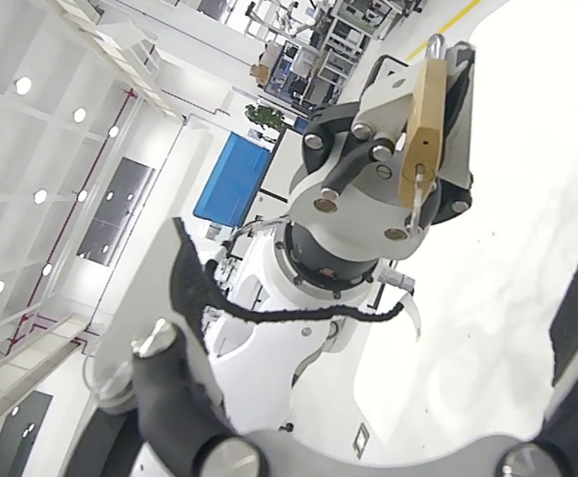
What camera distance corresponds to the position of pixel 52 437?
18.567ft

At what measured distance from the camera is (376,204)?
0.648 feet

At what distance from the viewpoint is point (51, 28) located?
4.319m

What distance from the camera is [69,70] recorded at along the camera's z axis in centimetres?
496.6

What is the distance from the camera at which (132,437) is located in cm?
8.6

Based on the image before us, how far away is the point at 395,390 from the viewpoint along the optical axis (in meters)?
0.471

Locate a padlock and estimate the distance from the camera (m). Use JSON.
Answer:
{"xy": [426, 121], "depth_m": 0.125}

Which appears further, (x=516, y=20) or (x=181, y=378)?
(x=516, y=20)

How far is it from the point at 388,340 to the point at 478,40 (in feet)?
1.444

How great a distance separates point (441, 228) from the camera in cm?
47.8

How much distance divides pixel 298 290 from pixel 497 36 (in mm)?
452

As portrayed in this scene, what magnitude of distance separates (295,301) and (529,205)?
222mm

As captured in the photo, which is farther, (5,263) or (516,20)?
(5,263)

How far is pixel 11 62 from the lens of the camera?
406.0 centimetres

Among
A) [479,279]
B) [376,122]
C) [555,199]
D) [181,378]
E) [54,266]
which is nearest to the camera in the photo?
[181,378]

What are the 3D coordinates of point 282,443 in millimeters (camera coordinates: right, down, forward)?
(0, 32, 68)

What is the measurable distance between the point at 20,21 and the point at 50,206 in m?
2.614

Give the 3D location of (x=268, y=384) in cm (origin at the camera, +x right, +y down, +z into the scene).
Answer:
(-1.1, 9.9, 29.8)
